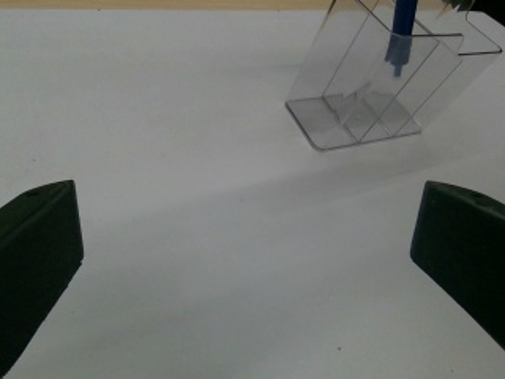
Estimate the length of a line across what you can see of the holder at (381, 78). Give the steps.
Real size ≈ 13.3 cm
Edge pixels: (299, 75), (477, 75)
Apparent size = 477 − 299 = 178 px
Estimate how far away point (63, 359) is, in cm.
15.4
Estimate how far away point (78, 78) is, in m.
0.259
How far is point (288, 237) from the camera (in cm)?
22.0
